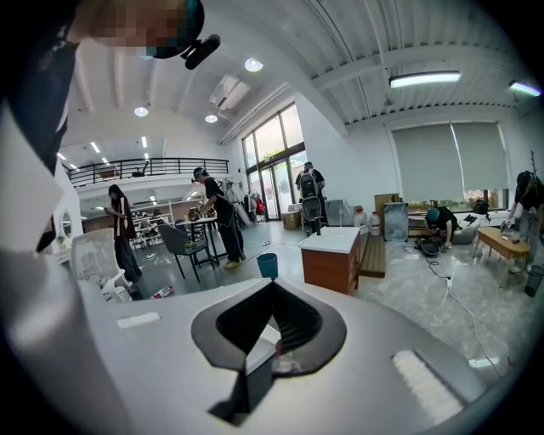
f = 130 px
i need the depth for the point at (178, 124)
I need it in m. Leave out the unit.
4.567
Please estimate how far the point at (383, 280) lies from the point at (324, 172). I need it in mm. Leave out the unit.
2925
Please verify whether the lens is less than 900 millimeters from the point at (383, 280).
Nope.
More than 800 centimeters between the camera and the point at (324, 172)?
Nope.
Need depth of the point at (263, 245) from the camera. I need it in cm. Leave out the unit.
260.2
